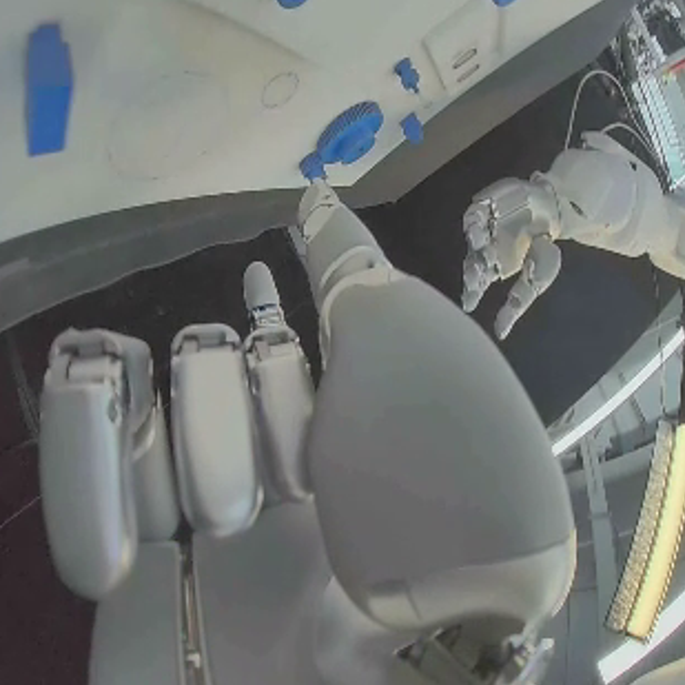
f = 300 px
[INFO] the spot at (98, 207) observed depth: 0.123 meters
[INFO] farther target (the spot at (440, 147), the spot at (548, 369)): the spot at (548, 369)
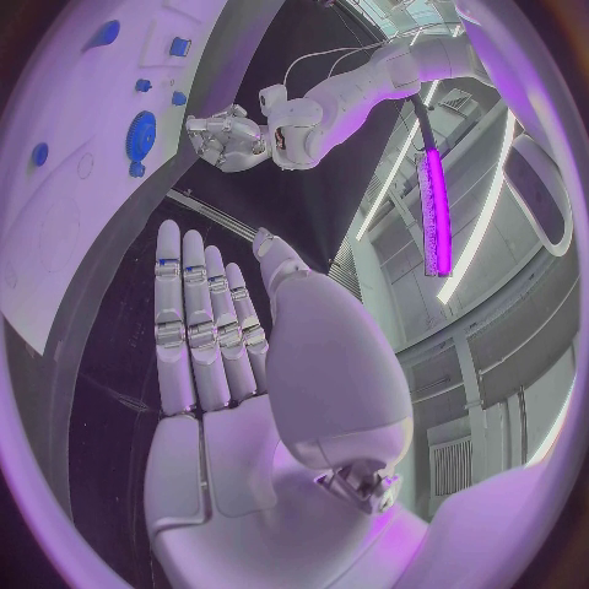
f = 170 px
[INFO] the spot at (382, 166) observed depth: 2.813 meters
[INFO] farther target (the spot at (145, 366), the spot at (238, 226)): the spot at (238, 226)
